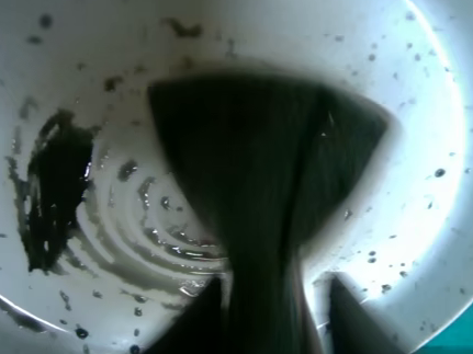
Q: I need the offset from my fingertips to the light blue plate at x=450, y=128 along my own left/right, up/down and forward/back axes. A rough figure will do.
A: Right by 5 cm; up by 3 cm; forward by 3 cm.
Q: Along the approach vector, what's the offset from the TCP to the dark sponge at x=263, y=161? A rough figure will do.
A: 1 cm.
Q: Which vertical adjustment, up or down in the camera picture, aims the jaws straight at the dark sponge at x=263, y=161?
A: Up.
